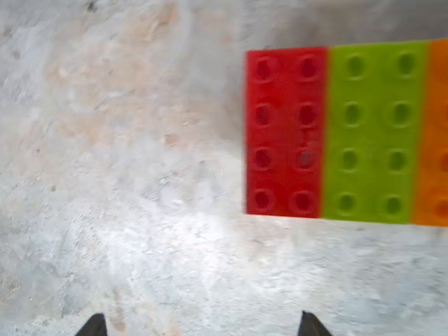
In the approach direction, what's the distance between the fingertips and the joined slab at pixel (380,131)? 44 mm
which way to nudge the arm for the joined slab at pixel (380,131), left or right right
